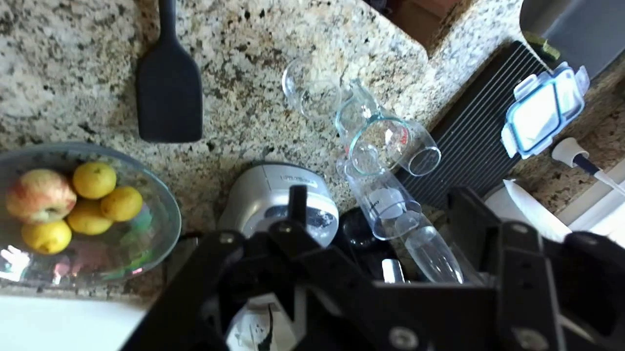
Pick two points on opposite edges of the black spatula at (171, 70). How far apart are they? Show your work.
Actual size ~ 8.8 cm
Opposite edges: (136, 72), (199, 70)
Size in the image = sqrt((199 - 136)**2 + (72 - 70)**2) = 63 px
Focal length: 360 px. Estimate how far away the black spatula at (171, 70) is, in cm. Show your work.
Distance from the camera = focal length * actual size / size in the image = 360 * 8.8 / 63 = 50.3 cm
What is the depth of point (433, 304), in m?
0.089
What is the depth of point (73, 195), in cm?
55.2
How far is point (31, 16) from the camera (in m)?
0.447
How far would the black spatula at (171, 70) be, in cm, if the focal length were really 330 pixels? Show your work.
Distance from the camera = focal length * actual size / size in the image = 330 * 8.8 / 63 = 46.1 cm
